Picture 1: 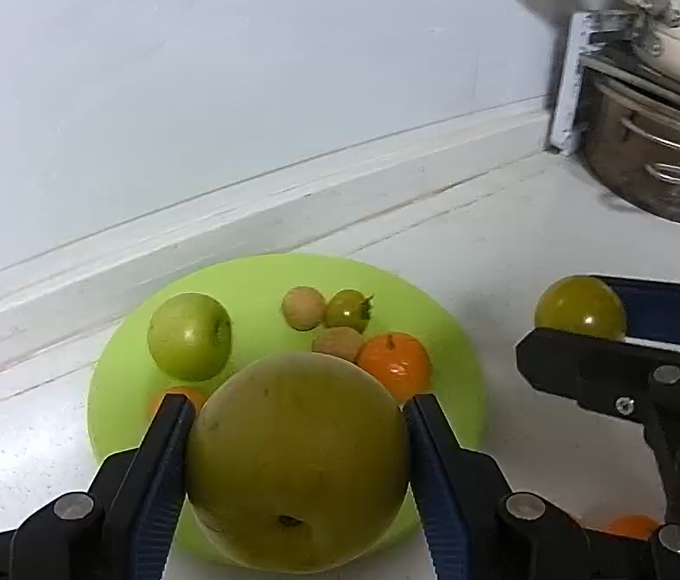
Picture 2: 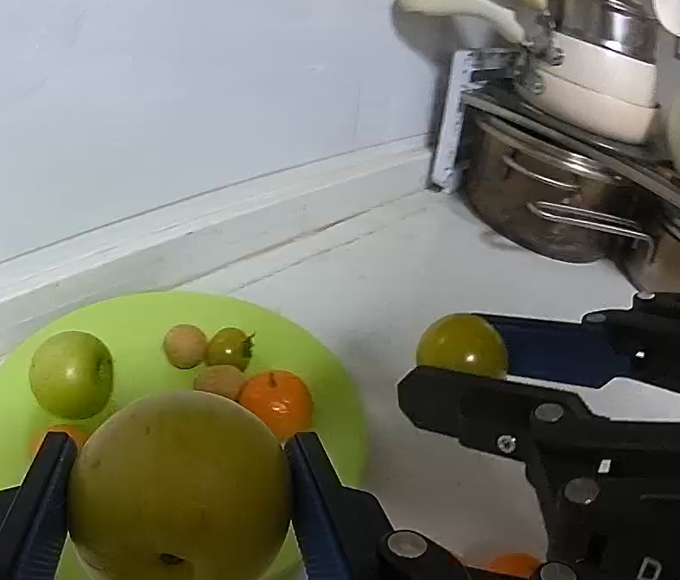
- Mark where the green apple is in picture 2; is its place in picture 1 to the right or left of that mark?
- Right.
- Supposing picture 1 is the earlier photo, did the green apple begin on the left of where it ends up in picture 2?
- No.
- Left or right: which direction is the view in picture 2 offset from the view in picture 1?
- Right.
